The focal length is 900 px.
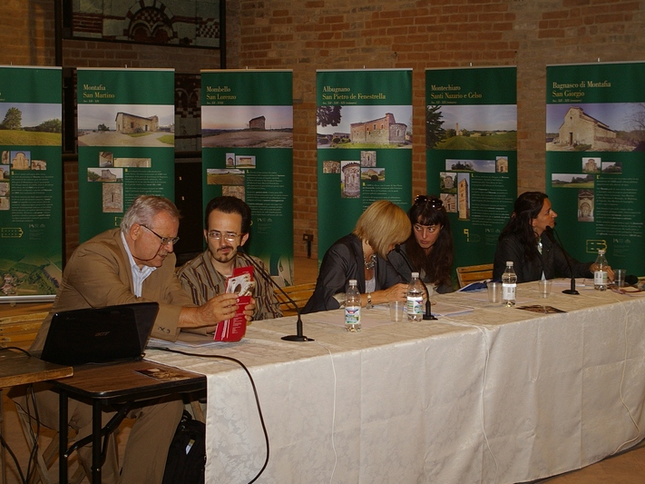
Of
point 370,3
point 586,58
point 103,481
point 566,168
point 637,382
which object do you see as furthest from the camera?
point 370,3

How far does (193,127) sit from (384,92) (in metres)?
3.78

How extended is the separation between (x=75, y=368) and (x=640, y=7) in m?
6.75

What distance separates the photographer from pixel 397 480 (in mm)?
3441

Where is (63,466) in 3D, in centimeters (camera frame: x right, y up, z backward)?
(-82, -71, -285)

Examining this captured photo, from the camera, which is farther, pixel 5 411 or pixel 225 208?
pixel 5 411

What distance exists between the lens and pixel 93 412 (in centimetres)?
279

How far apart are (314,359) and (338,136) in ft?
14.6

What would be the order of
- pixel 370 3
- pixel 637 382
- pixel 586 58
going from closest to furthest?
pixel 637 382 → pixel 586 58 → pixel 370 3

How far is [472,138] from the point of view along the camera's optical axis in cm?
743

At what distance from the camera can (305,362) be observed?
3.16 meters

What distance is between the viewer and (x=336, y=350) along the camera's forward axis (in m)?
3.30

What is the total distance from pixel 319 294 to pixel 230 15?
754 cm

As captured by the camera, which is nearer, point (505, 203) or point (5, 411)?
point (5, 411)

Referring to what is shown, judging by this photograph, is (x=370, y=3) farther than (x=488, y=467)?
Yes

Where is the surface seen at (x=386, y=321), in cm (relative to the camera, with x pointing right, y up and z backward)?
(27, -34, -388)

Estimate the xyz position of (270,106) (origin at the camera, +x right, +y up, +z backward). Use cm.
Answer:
(-43, 113, -752)

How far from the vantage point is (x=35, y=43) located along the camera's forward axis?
944cm

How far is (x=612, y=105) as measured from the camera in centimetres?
694

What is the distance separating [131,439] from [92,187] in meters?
4.37

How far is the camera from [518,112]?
8.94m

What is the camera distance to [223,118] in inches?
301

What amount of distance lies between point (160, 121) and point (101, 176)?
26.2 inches
